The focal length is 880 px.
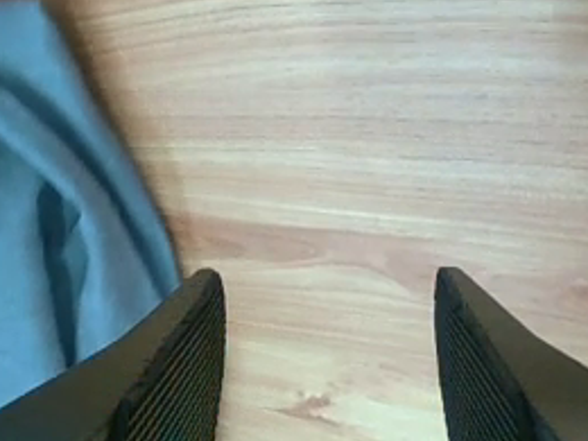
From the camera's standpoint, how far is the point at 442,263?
0.250 m

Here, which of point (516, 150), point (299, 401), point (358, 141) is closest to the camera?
point (516, 150)

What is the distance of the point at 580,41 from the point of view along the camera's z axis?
0.204 m

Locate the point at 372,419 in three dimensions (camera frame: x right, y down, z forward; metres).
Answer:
(0.026, 0.065, 0.289)

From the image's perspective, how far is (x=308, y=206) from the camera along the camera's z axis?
0.265 m

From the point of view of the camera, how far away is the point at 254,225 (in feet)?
0.911

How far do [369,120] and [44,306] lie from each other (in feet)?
0.402

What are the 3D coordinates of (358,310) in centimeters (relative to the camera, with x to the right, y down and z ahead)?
(2.0, 2.8, 27.2)

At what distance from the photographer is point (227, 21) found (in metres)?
0.250

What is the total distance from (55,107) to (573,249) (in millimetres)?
160

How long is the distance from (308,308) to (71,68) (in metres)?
0.105

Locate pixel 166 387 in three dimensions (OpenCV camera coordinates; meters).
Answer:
(-0.014, 0.019, 0.100)

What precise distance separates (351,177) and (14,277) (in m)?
0.113

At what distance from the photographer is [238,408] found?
0.318 m

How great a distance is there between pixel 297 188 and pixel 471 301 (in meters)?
0.140

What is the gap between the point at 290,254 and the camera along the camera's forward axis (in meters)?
0.276

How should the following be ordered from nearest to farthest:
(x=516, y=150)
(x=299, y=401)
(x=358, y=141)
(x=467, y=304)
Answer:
1. (x=467, y=304)
2. (x=516, y=150)
3. (x=358, y=141)
4. (x=299, y=401)

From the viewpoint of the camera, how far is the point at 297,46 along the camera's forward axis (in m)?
0.242

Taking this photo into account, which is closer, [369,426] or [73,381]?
[73,381]

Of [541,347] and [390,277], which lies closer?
[541,347]

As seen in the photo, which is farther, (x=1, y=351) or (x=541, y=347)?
(x=1, y=351)

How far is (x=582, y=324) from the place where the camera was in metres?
0.236
